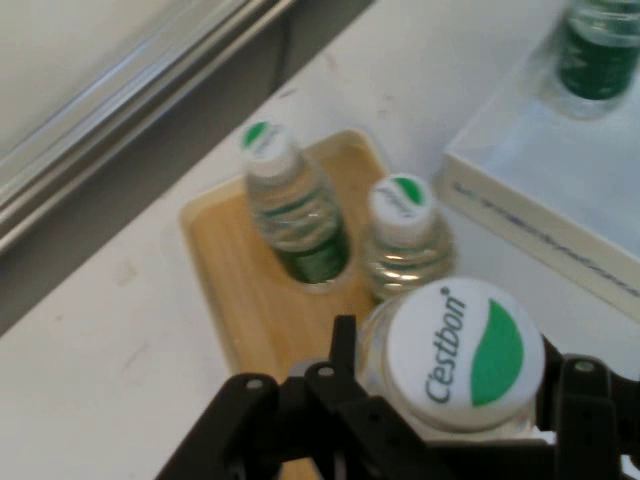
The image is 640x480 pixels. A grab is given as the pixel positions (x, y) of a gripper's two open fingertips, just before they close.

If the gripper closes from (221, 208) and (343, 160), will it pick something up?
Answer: Yes

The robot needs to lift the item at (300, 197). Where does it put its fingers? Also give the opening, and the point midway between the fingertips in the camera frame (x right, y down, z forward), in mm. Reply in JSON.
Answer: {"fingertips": [[227, 218], [342, 139]], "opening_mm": 85, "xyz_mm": [-21, -37, 365]}

